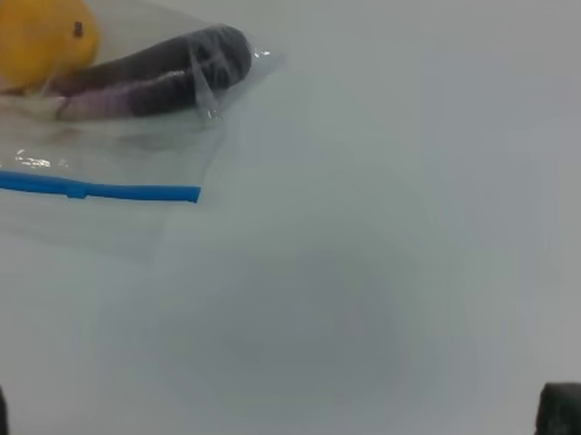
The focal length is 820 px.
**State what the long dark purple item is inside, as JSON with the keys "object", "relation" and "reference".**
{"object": "long dark purple item", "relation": "in", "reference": "clear plastic bag"}

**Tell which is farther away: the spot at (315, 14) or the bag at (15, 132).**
The spot at (315, 14).

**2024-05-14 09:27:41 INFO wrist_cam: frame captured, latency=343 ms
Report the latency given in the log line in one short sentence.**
The latency was 343 ms.

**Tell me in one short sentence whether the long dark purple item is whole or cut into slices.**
It looks whole.

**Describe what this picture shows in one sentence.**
A clear plastic bag with a blue strip, holding a purple eggplant and a rounded yellow-orange item, lies on a plain pale surface, with dark gripper tips just visible at the lower edges.

